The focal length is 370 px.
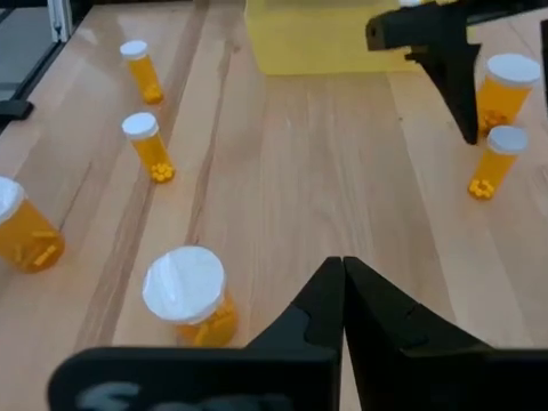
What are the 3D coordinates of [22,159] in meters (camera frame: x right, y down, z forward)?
(-0.248, -0.046, 0.384)

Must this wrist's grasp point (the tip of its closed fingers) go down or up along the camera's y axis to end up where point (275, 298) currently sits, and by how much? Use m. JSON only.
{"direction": "down", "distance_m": 0.048}

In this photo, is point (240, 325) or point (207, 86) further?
point (207, 86)

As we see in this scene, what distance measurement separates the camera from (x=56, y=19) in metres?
0.53

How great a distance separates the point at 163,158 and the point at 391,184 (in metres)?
0.20

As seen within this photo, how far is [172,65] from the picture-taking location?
18.47 inches

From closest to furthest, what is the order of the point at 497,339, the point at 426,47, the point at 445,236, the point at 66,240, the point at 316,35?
the point at 426,47 → the point at 497,339 → the point at 445,236 → the point at 66,240 → the point at 316,35

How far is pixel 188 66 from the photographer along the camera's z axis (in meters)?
0.46

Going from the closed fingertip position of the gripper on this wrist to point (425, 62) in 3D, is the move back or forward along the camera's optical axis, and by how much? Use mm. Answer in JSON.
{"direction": "forward", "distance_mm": 110}

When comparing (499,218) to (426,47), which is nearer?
(426,47)

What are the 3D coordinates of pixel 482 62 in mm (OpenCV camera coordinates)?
(250, -172, 420)

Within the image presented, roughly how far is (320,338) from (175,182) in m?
0.30

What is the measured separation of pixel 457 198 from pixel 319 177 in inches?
4.73

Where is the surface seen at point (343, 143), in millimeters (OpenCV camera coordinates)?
(68, -61, 356)

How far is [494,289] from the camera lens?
25.0cm

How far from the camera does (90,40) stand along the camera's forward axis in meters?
0.53

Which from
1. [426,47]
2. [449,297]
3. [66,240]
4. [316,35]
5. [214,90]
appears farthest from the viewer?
[214,90]

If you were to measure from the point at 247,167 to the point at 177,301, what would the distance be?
0.570 ft

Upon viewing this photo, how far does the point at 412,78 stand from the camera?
0.41m

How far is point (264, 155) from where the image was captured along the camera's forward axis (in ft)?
1.17

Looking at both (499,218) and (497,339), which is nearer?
(497,339)

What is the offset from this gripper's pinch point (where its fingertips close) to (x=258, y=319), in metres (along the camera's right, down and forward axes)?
(-0.030, 0.060, 0.149)

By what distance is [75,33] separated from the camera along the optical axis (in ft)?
1.79

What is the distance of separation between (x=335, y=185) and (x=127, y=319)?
0.19 m

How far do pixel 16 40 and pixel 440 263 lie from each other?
287.6 centimetres

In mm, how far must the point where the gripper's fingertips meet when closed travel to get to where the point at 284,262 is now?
177

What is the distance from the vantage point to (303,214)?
0.31m
